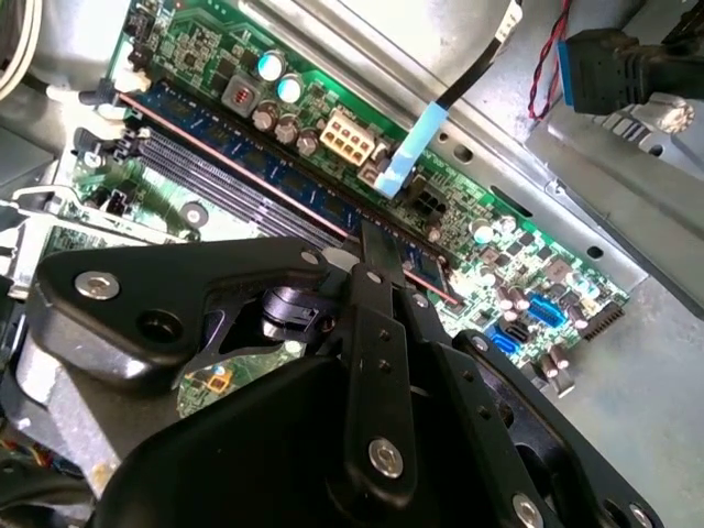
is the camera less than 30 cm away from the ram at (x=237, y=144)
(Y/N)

Y.

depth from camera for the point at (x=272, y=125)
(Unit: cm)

15.6

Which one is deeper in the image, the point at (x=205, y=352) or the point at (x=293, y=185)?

point at (x=293, y=185)

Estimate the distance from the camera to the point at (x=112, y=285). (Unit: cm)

7.1

